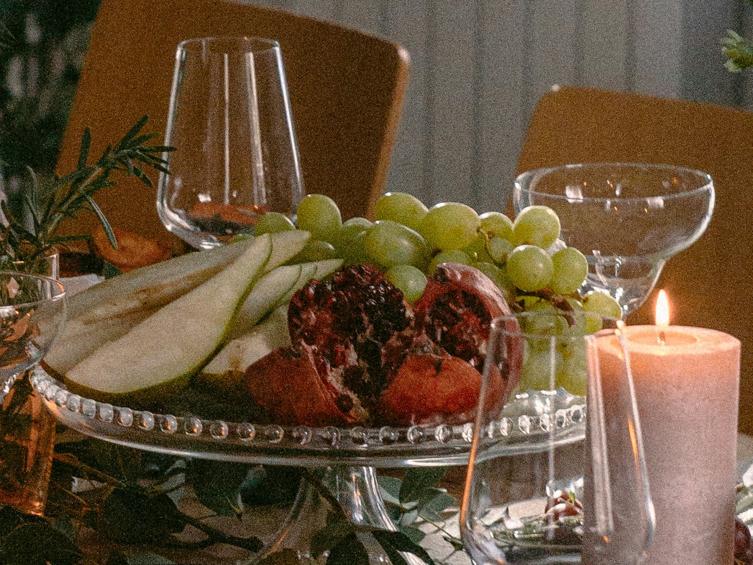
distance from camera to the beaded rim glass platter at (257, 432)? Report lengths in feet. 6.9 feet
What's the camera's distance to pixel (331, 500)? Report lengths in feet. 7.3 feet
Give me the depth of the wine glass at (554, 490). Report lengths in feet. 6.1 feet
